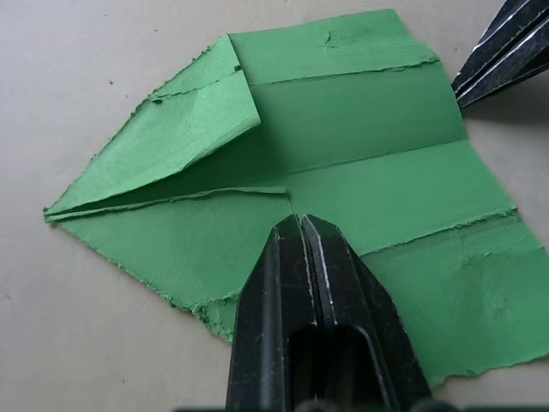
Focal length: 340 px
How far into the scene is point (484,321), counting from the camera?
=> around 9.3 cm
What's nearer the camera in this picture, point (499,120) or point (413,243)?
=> point (413,243)
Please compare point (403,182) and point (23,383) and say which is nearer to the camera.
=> point (23,383)
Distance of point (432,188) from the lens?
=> around 11.1 cm
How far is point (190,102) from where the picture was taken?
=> around 12.0 cm
